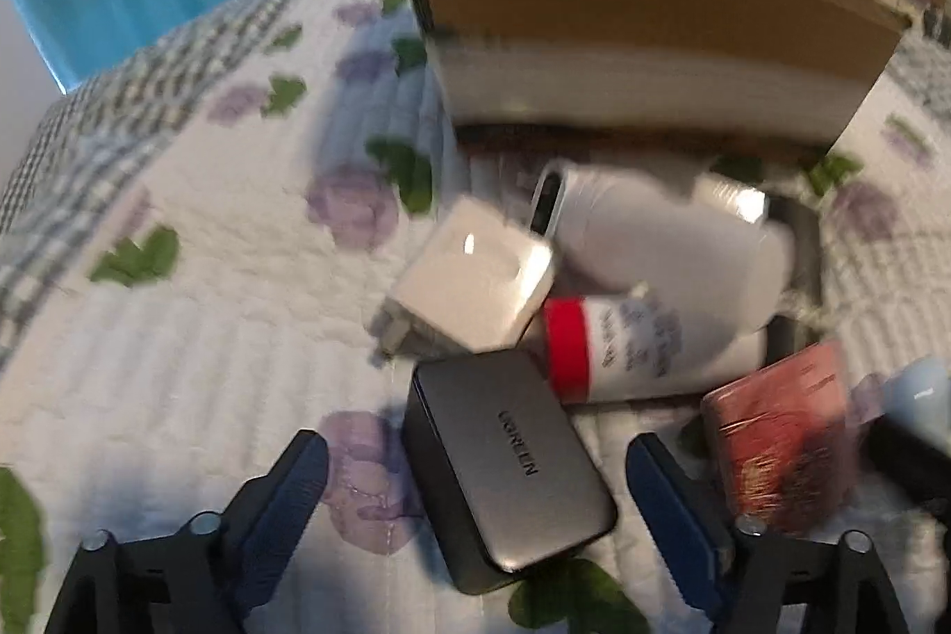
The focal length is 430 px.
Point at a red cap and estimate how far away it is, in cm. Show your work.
Position in the image: (565, 327)
Opposite edges: (563, 298), (571, 402)
Apparent span = √((571 - 563)² + (402 - 298)²) = 104 px
True span ≈ 3.1 cm
Depth = focal length × true span / apparent span = 430 × 3.1 / 104 = 12.8 cm
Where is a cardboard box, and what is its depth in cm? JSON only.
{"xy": [581, 10], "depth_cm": 10.9}
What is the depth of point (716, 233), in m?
0.101
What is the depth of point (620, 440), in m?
0.132
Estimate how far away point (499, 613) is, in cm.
10.1
